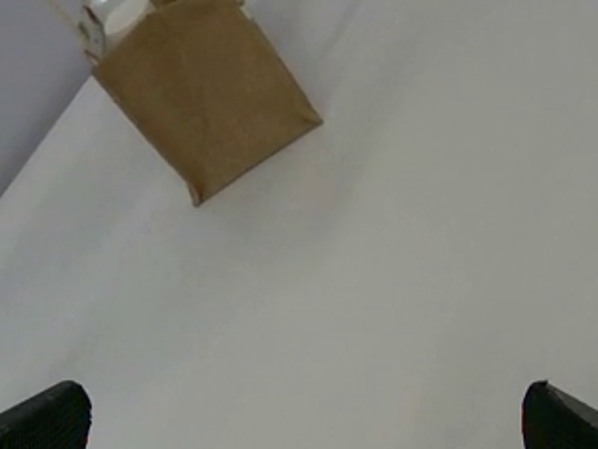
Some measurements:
(1) Which of point 136,295 and point 440,270 is at the greater distance from the camera?
Solution: point 136,295
(2) What's the depth of point 509,33 in this frame in inches? Number only.
Solution: 24.8
(3) the depth at point 201,388 in inches? Number only.
Solution: 21.6
